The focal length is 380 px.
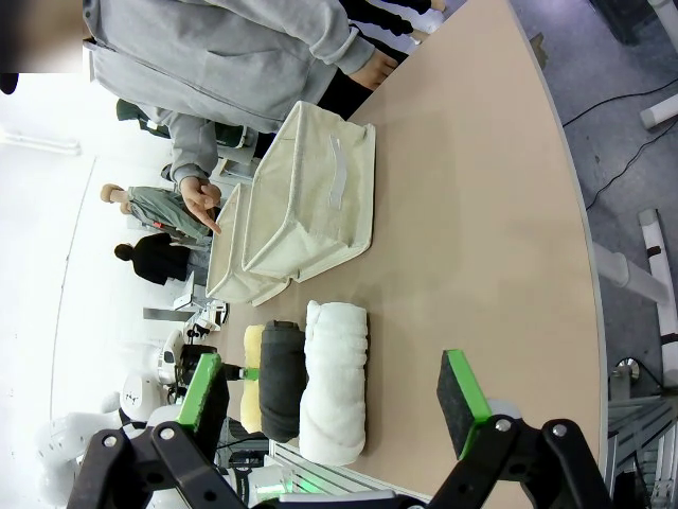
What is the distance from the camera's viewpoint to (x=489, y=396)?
320mm

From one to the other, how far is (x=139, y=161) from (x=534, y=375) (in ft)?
18.778

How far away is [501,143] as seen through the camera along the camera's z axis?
0.360 metres

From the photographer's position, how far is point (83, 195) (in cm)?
441.9

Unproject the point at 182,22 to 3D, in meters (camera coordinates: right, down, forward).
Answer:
(-0.271, -0.413, 0.533)

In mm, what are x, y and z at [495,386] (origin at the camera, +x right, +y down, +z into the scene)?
(142, 114, 319)

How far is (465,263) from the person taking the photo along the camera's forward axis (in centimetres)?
38.4

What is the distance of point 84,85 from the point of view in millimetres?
3374

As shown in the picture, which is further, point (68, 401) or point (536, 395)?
point (68, 401)

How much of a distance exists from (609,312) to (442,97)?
2.972 ft

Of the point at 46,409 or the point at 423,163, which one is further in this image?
the point at 46,409

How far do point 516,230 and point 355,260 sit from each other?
0.964 ft

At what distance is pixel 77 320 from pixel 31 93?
2.932m

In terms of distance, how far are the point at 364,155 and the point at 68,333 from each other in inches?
191.25

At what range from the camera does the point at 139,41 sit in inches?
21.81

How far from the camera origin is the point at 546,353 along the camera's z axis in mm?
279

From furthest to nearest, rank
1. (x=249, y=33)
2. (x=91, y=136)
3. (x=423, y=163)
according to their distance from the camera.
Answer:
(x=91, y=136) > (x=249, y=33) > (x=423, y=163)

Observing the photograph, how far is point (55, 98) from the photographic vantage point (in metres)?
3.428

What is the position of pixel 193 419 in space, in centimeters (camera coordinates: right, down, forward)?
(-4.1, 4.4, 9.7)

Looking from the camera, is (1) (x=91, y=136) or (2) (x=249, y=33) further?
(1) (x=91, y=136)

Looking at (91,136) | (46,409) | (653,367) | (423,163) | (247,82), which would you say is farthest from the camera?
(91,136)

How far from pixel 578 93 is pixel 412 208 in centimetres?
115.3

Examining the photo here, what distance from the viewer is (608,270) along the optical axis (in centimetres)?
63.5
